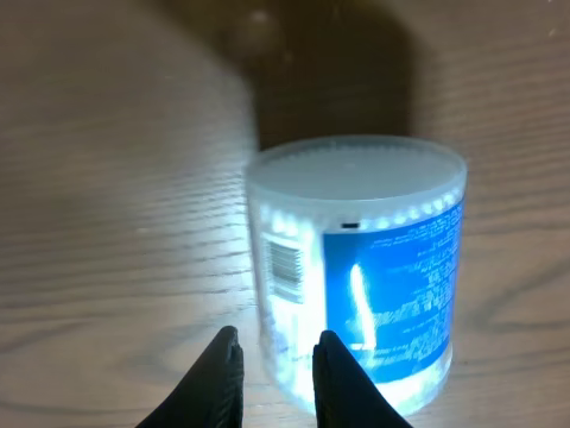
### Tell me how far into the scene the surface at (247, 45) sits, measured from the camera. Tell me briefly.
Relative to the camera, the surface at (247, 45) sits at a depth of 150 mm.

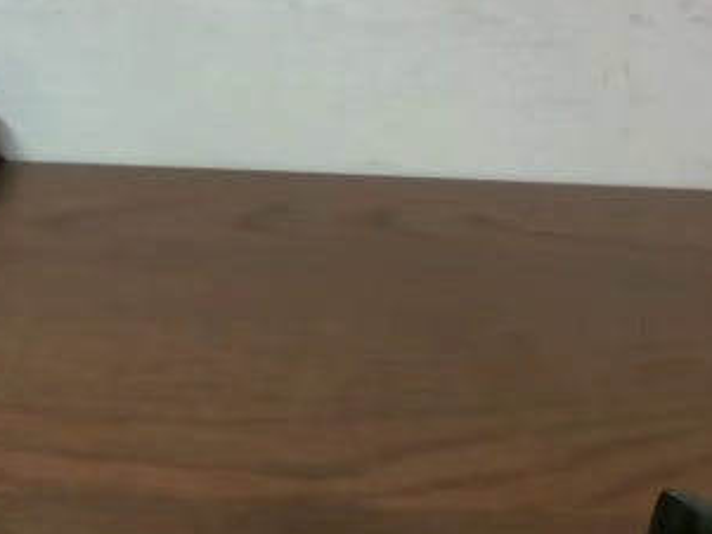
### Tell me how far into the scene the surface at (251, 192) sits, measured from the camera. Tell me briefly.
Relative to the camera, the surface at (251, 192) sits at a depth of 572 mm.

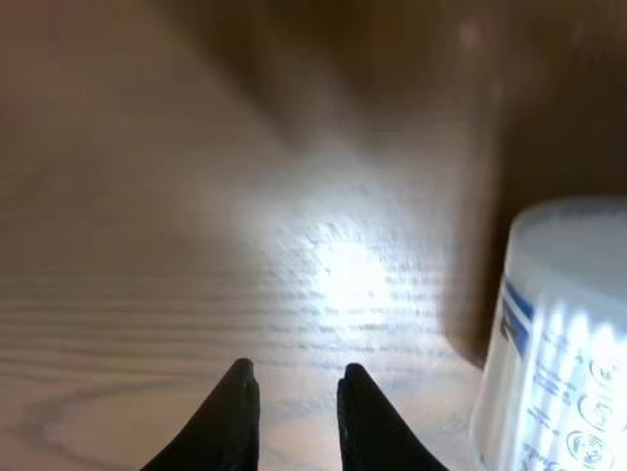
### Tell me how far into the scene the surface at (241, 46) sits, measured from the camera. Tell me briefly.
Relative to the camera, the surface at (241, 46) sits at a depth of 126 mm.

